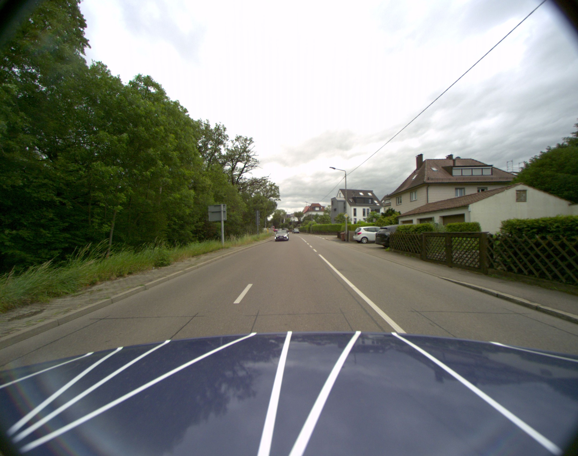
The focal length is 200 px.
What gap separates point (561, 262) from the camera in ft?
14.9

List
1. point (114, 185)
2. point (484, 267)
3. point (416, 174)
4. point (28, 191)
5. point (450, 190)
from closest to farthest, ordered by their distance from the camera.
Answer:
point (484, 267), point (28, 191), point (114, 185), point (450, 190), point (416, 174)

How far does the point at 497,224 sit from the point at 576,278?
11.0m

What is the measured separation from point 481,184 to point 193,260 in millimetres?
31613

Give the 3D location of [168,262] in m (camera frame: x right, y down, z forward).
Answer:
(-5.21, 1.37, 8.70)

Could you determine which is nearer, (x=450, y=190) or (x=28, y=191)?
(x=28, y=191)

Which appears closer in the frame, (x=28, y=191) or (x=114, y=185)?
(x=28, y=191)

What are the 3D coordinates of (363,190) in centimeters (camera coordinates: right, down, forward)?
(2349, -1261, 6493)

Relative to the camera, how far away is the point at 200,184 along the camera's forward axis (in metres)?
20.1

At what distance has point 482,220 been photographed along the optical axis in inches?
502

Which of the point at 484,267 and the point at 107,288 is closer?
the point at 107,288

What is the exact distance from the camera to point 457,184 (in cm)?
2405

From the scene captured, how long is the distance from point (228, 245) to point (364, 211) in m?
50.7

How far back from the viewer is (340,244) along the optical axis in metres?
19.2

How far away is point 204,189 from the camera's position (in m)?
21.0

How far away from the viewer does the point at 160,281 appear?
655 cm

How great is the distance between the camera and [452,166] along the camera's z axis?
83.1 feet

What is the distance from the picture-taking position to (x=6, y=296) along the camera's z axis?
386cm

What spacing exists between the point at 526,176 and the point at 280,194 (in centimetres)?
6394

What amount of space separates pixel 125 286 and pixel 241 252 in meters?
8.78

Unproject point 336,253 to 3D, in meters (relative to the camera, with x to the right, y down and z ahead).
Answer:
(2.87, 1.46, 12.57)

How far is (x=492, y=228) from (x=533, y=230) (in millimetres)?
9816

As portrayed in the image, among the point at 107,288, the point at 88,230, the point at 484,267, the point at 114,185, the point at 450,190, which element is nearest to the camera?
the point at 107,288
